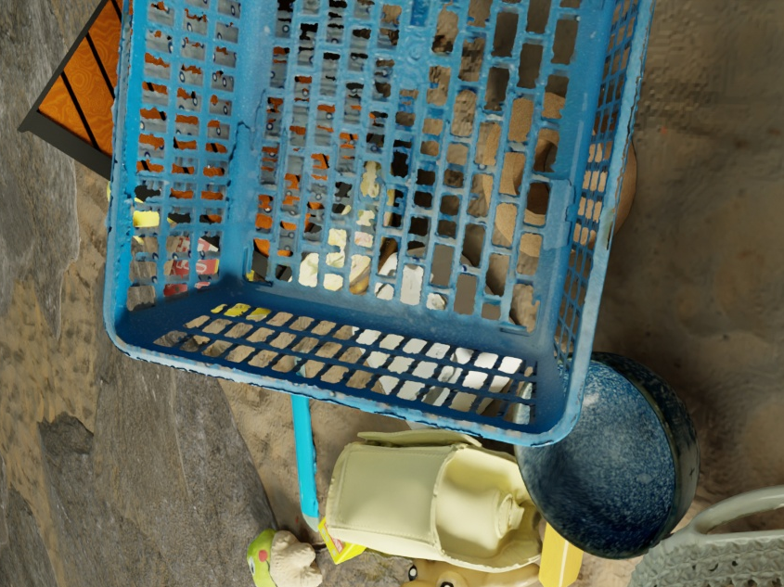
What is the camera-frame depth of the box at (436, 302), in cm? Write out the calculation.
Edge pixels: (380, 268), (507, 386)
Real span parallel to the image plane ≈ 11.7 cm
Apparent span = √((507 − 380)² + (386 − 268)²) = 173 px
Focal length ≈ 850 px
Depth = focal length × real span / apparent span = 850 × 11.7 / 173 = 57.5 cm
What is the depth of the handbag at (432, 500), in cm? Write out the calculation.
Edge pixels: (329, 482), (539, 519)
Real span parallel to the image plane ≈ 14.5 cm
Apparent span = √((539 − 329)² + (519 − 482)²) = 213 px
Depth = focal length × real span / apparent span = 850 × 14.5 / 213 = 57.9 cm
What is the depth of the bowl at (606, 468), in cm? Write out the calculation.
Edge pixels: (674, 391), (556, 532)
Real span parallel to the image plane ≈ 10.3 cm
Apparent span = √((674 − 556)² + (532 − 391)²) = 184 px
Depth = focal length × real span / apparent span = 850 × 10.3 / 184 = 47.6 cm
